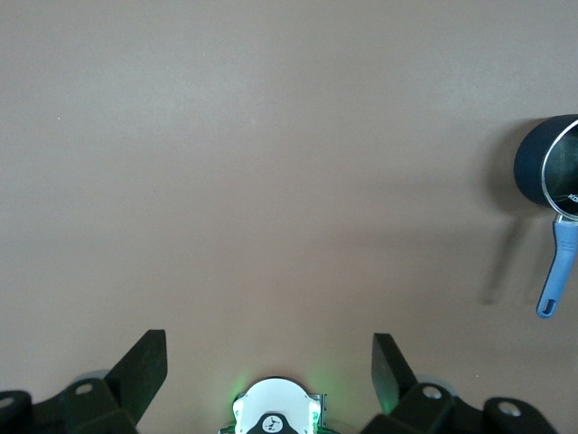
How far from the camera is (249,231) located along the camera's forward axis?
66.4cm

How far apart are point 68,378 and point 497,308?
3.004 feet

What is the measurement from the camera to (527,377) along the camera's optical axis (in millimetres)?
731

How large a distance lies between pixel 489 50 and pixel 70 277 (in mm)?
874

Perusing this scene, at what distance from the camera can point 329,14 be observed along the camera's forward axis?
56.8cm

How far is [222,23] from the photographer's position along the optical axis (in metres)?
0.57

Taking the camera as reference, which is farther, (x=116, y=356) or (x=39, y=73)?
(x=116, y=356)

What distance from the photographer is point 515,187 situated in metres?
0.63

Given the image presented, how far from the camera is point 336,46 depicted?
580 millimetres

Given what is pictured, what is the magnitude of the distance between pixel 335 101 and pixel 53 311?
699mm

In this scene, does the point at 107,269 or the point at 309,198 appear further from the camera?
the point at 107,269

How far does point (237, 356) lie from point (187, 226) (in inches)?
11.62

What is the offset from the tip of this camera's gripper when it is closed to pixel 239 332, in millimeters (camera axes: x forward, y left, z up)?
(554, 97, -166)

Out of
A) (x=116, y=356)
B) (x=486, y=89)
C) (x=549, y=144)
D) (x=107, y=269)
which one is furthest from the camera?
(x=116, y=356)

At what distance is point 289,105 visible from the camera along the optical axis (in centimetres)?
60.5

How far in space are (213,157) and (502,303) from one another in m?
0.63

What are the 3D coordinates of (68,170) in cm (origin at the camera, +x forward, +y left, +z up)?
(64.2, 41.4, 9.3)

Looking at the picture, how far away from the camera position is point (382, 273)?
680mm

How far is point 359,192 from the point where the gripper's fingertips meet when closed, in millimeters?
508

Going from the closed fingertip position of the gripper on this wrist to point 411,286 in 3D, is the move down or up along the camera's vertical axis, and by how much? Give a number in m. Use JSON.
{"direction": "down", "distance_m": 0.066}

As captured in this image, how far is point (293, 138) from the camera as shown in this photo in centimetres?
61.9

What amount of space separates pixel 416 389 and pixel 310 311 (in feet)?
2.00

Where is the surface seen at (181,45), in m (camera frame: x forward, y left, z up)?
(0.584, 0.186, 0.294)

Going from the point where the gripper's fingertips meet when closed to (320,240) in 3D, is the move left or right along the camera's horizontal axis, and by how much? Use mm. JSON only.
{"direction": "right", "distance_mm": 64}

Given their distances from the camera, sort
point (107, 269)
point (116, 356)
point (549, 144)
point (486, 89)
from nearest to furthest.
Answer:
point (549, 144), point (486, 89), point (107, 269), point (116, 356)

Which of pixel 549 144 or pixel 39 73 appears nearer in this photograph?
pixel 549 144

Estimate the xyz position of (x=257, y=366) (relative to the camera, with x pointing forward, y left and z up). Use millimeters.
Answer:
(738, 72, -308)
